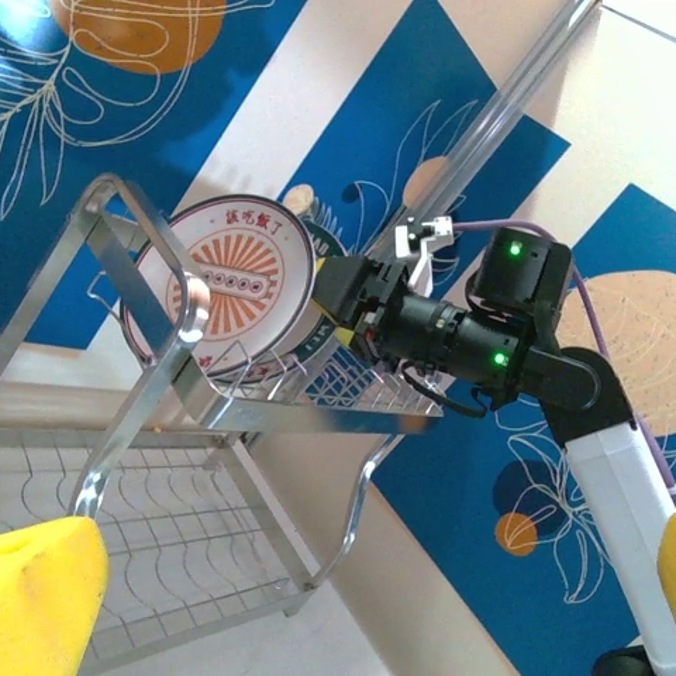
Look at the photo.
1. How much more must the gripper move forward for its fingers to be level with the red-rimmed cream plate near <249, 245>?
16.3 inches
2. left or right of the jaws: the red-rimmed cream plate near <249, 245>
left
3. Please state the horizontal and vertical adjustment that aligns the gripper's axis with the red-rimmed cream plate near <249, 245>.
left: 4.5 inches, down: 2.7 inches
